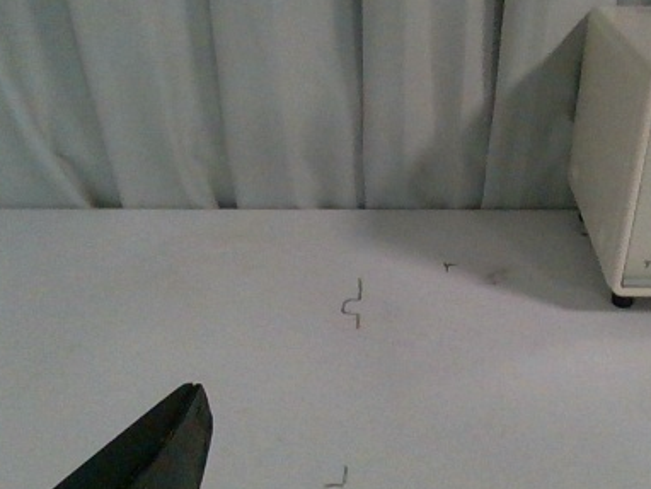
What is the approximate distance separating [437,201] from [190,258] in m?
0.240

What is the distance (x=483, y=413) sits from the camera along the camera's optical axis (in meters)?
0.444

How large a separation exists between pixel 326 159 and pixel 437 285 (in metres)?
0.170

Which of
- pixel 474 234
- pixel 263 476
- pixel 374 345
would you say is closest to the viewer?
pixel 263 476

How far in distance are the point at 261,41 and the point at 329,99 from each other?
0.254 ft

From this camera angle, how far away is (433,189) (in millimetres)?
660

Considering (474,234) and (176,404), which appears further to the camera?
(474,234)

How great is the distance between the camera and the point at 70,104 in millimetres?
646

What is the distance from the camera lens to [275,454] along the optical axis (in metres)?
0.430

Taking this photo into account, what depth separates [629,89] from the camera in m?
0.453

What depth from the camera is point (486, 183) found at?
641 millimetres

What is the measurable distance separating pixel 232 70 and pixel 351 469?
14.09 inches

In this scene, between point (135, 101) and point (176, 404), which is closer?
point (176, 404)

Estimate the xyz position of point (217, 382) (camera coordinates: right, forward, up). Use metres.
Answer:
(-0.075, 0.490, -0.097)

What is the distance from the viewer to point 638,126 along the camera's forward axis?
435 mm

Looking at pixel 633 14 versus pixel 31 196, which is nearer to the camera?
pixel 633 14

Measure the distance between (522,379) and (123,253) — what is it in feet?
1.221

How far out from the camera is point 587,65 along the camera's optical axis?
1.810 feet

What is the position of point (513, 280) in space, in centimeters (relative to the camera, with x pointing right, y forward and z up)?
(16.1, 56.7, -3.1)

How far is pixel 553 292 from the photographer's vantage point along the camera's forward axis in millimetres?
550

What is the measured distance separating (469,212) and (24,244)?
41.9cm

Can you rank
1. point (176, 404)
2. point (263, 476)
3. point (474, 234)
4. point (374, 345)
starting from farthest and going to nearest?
point (474, 234) → point (374, 345) → point (263, 476) → point (176, 404)

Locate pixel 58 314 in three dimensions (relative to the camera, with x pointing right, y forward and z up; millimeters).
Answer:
(-210, 569, -56)
